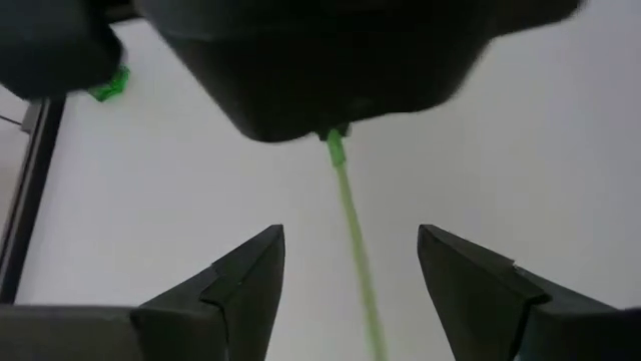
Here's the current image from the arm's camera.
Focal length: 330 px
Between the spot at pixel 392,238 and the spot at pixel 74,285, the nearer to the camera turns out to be the spot at pixel 392,238.
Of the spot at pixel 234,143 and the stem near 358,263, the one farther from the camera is the spot at pixel 234,143.
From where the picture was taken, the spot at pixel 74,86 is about 8.8 cm away.
